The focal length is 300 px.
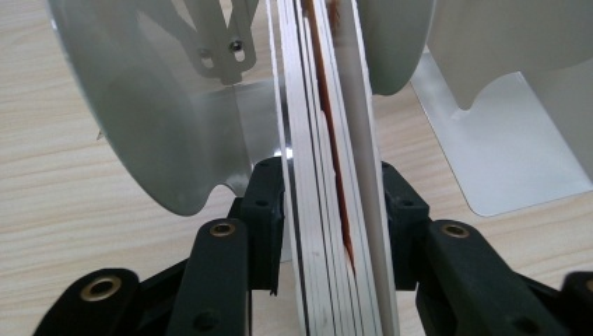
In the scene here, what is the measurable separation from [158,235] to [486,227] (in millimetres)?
210

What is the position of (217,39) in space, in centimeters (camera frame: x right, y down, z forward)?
(-4.9, -8.0, 18.8)

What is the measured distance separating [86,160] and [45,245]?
0.06 m

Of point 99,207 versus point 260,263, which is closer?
point 260,263

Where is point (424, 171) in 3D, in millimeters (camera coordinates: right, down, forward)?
(88, 2, 207)

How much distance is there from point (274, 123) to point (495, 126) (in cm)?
16.1

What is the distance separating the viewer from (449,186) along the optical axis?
0.20m

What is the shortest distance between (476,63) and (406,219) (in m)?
0.15

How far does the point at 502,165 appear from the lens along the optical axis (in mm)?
207

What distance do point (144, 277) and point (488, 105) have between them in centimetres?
26.7

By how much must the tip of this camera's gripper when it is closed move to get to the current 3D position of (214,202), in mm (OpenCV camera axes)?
(-64, 15, 90)

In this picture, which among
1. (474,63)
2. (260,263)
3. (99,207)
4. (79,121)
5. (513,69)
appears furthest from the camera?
(79,121)

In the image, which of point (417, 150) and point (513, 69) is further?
point (417, 150)

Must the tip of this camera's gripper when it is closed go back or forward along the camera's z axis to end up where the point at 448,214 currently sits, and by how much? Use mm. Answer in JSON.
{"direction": "forward", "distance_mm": 82}

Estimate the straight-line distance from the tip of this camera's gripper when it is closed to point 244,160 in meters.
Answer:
0.10

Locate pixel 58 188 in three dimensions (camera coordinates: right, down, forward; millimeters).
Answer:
(-167, 14, 210)

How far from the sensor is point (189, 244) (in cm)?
19.3

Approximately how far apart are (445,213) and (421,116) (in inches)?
2.87

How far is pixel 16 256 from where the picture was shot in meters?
0.19

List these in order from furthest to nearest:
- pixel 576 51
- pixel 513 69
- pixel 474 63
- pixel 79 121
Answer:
1. pixel 79 121
2. pixel 474 63
3. pixel 513 69
4. pixel 576 51

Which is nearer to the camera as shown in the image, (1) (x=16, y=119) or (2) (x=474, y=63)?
(2) (x=474, y=63)

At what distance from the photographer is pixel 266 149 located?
216 millimetres

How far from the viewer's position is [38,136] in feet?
0.74

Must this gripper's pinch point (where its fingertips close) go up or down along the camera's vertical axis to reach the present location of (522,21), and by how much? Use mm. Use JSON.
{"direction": "up", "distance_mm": 77}

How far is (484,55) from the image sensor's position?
6.76 inches

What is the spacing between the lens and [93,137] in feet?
0.74

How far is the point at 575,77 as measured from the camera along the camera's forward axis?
0.20 m
